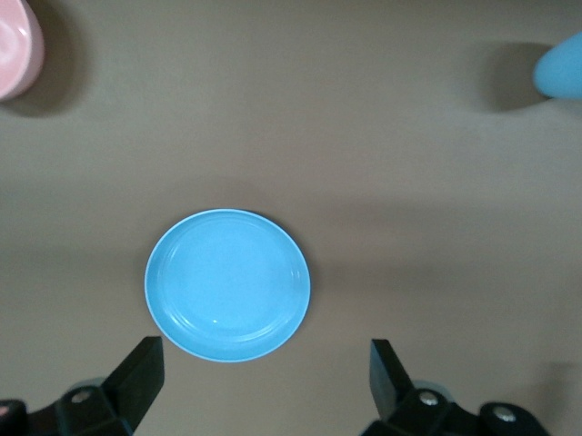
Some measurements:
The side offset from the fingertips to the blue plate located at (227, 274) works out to 0.068 m left.
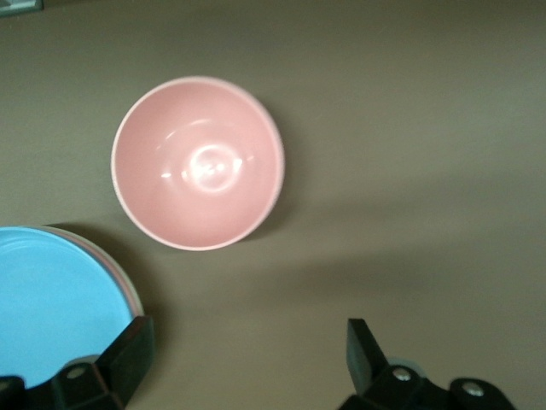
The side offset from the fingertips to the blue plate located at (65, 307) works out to 0.193 m left.
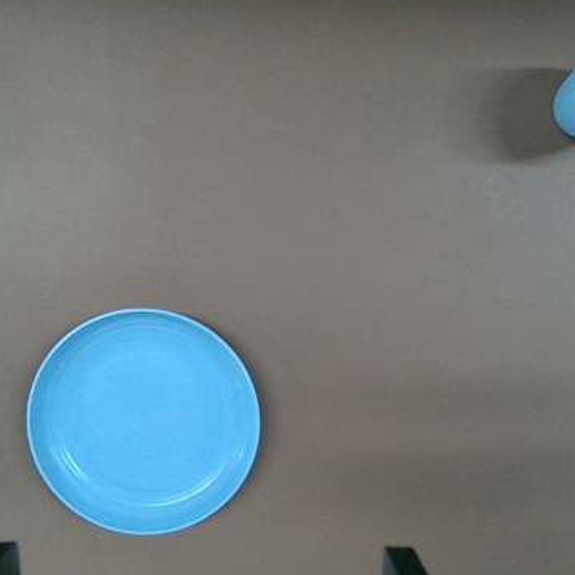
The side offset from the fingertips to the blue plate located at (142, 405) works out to 0.078 m left.
